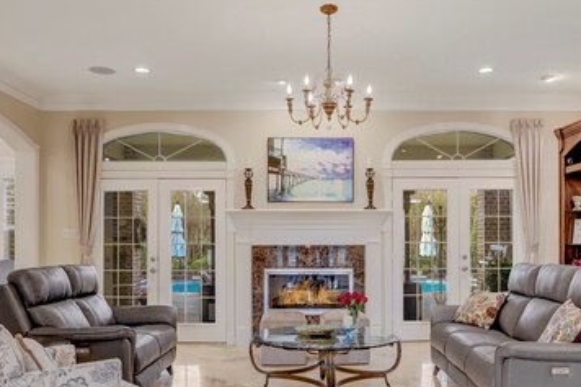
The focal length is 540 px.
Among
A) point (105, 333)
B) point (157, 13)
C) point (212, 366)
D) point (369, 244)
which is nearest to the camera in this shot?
point (105, 333)

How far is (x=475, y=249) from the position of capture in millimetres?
6422

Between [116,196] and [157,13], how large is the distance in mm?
3034

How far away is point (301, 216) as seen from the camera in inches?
251

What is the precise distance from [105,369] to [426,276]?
177 inches

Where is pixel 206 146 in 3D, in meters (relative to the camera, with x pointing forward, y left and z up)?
(6.83, 1.02, 0.56)

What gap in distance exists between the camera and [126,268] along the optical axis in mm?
6756

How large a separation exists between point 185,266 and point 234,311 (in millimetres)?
830

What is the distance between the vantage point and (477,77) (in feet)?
19.0

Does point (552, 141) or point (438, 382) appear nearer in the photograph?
point (438, 382)

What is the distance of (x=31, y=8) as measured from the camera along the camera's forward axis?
14.2ft

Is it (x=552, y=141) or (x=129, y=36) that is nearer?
(x=129, y=36)

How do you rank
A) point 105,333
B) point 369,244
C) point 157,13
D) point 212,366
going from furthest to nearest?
point 369,244, point 212,366, point 157,13, point 105,333

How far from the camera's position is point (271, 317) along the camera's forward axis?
570 centimetres

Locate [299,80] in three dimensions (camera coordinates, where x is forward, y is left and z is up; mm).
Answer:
(5984, -110, 1195)

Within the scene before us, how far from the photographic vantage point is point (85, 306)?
15.1 feet

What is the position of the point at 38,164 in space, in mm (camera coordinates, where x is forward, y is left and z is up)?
(6682, 2967, 323)

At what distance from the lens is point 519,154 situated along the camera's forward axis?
6.34 meters

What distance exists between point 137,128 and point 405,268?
3672 millimetres

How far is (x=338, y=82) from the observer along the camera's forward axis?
5.98 meters

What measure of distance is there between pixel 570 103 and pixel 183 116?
464 centimetres

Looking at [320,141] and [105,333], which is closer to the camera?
[105,333]

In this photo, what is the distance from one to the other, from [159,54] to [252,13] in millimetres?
1365
